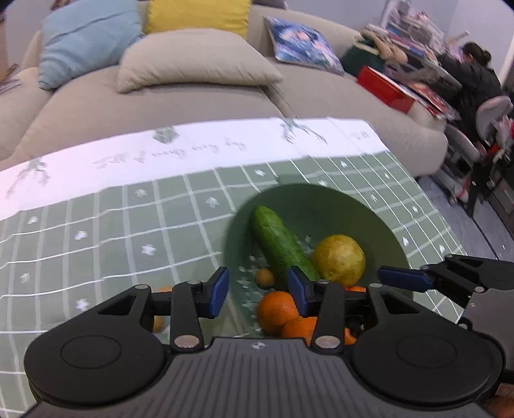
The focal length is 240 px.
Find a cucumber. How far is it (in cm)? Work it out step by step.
Location: (283, 246)
Edges: (264, 256), (297, 237)
Apparent size = √((297 - 264)² + (256 - 237)²) = 38 px
True size ≈ 3.8 cm
Distance = focal length × true size / apparent size = 240 × 3.8 / 38 = 24.0 cm
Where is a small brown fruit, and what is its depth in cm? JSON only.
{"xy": [265, 277], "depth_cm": 25.0}
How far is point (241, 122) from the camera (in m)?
0.481
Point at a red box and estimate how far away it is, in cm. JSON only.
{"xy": [385, 88], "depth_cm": 79.7}
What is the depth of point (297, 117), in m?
0.577
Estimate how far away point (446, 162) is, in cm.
151.2
